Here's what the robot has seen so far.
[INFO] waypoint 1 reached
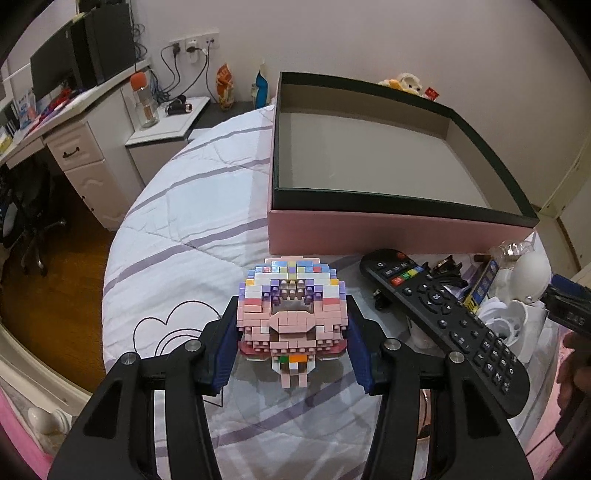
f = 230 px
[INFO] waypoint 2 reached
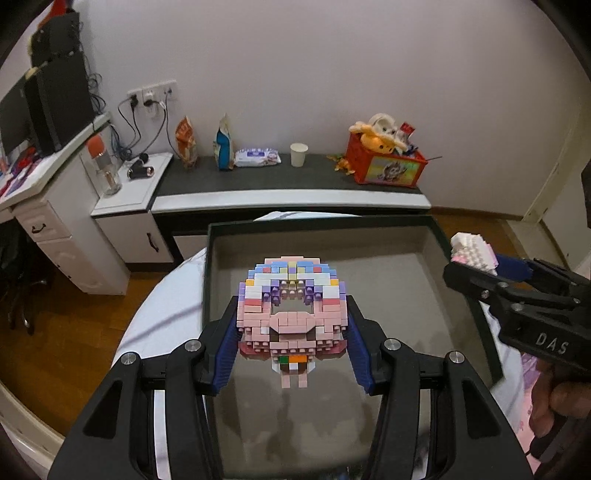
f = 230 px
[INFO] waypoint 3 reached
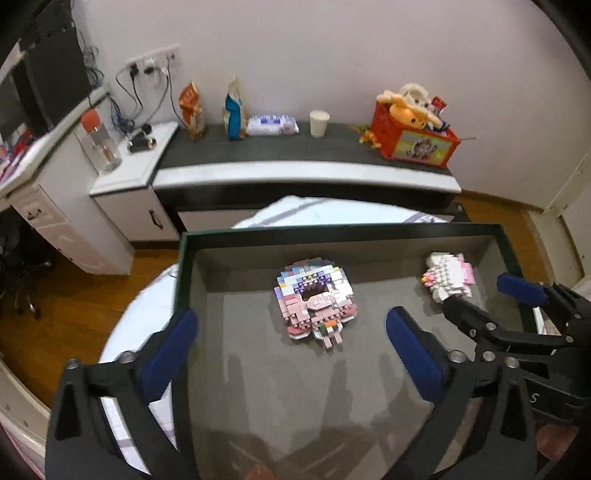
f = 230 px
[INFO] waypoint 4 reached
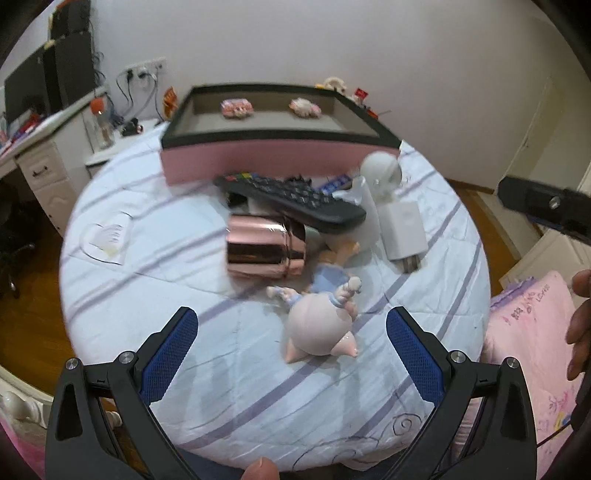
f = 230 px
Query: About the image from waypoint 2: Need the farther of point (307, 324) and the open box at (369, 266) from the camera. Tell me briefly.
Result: I think the open box at (369, 266).
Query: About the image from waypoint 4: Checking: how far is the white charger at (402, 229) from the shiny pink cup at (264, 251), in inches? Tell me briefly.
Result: approx 5 in
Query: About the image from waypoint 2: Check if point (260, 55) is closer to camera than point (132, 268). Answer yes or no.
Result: Yes
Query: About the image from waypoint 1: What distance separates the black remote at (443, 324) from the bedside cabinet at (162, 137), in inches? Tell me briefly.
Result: It comes to 38 in.
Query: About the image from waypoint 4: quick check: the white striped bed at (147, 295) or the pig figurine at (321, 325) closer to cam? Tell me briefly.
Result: The nearer one is the pig figurine.
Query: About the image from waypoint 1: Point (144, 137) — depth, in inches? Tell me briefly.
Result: The camera is 28 in from point (144, 137).
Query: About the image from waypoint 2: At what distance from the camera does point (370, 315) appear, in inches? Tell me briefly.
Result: Approximately 9 in.
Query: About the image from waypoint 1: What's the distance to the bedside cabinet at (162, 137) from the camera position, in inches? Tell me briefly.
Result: About 28 in.
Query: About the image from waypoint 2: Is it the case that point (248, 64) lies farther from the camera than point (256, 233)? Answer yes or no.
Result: Yes
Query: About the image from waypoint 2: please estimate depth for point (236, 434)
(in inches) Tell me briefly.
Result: Its depth is about 6 in.
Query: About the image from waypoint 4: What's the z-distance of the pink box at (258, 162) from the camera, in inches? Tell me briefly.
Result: 9 in, roughly.
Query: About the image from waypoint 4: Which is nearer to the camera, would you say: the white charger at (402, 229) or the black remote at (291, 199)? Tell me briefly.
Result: The closer one is the black remote.
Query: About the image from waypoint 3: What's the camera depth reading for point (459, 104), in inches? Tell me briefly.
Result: That's 28 in.
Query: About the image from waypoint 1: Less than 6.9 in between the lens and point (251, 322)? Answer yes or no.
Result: Yes
